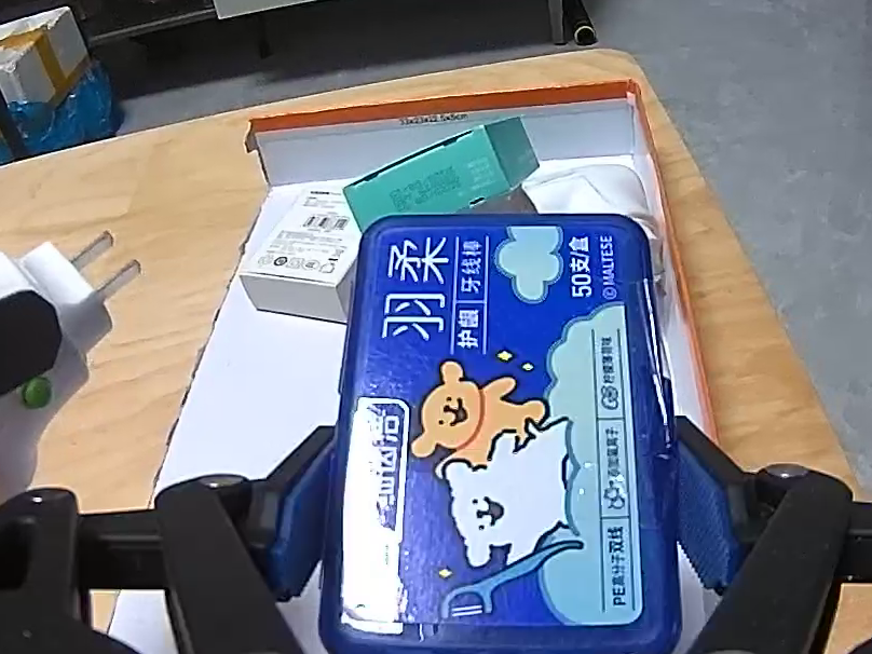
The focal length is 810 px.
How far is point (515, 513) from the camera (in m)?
0.113
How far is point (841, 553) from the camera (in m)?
0.075
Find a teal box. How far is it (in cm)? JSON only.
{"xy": [481, 165], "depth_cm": 33.0}
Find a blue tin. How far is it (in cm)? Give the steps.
Pixel: (505, 443)
Endpoints: (337, 438), (673, 438)
Size in the image = 673 − 337 = 336 px
Real size ≈ 5.2 cm
Depth = focal length × real size ÷ size in the image = 810 × 5.2 ÷ 336 = 12.5 cm
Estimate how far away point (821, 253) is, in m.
0.942
